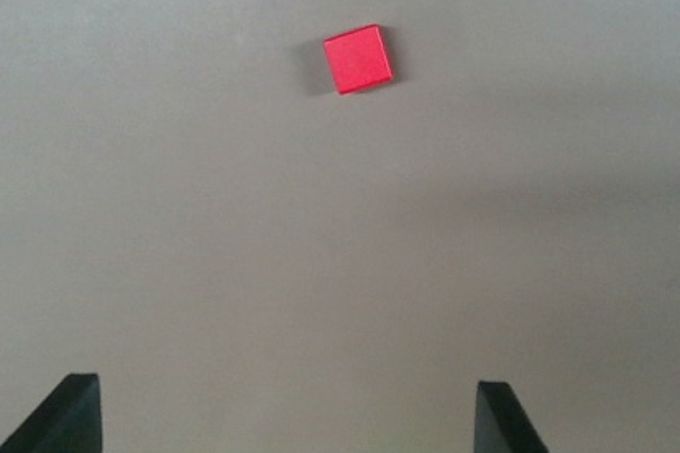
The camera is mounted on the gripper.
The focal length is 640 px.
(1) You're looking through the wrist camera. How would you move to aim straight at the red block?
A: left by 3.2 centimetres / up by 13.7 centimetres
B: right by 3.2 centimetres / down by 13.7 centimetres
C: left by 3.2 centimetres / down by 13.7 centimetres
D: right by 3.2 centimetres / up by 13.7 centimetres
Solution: D
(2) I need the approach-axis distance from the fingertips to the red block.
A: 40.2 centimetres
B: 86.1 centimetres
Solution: A
